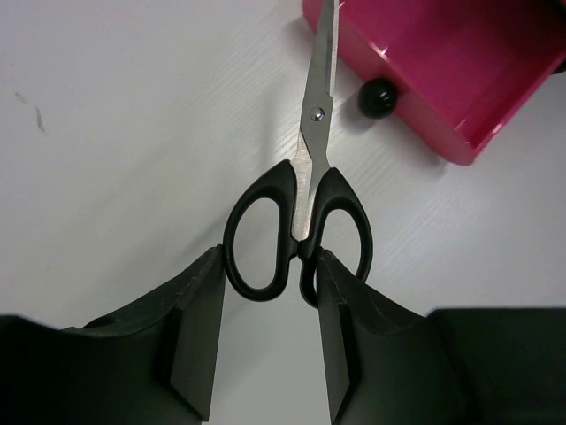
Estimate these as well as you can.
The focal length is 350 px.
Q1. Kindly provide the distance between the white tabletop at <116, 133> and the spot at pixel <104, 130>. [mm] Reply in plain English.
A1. approx 9 mm

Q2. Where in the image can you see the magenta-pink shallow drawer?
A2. <460, 53>

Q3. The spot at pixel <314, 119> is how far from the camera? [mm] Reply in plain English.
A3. About 159 mm from the camera.

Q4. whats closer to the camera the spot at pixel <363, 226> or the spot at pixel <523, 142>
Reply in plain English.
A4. The closer one is the spot at pixel <363, 226>.

